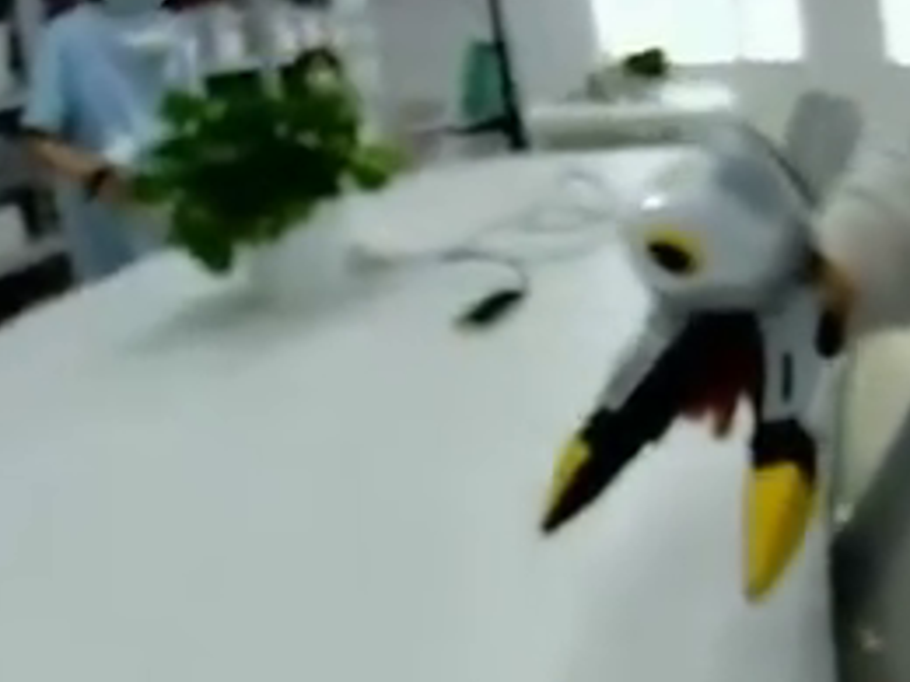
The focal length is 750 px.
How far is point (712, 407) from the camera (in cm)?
35.1
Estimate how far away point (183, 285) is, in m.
1.196
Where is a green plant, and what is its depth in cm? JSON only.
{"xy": [260, 152], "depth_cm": 85.4}
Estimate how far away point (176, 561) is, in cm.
46.7
